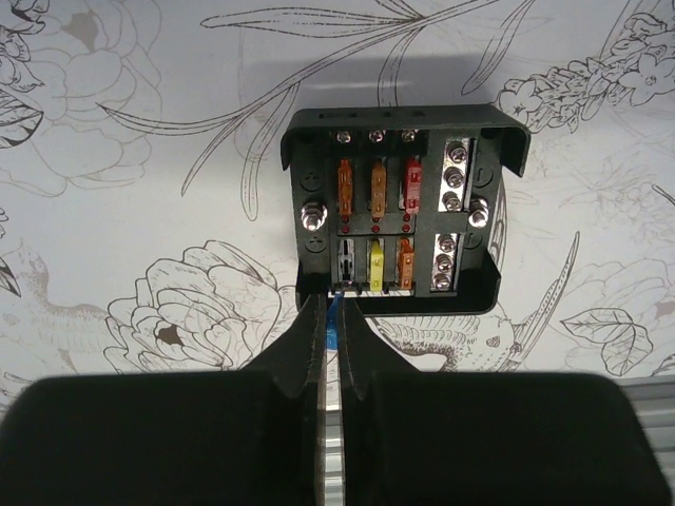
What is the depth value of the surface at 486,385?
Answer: The depth is 1.3 inches.
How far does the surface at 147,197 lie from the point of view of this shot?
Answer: 7.5 inches.
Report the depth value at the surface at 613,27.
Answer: Depth: 6.1 inches.
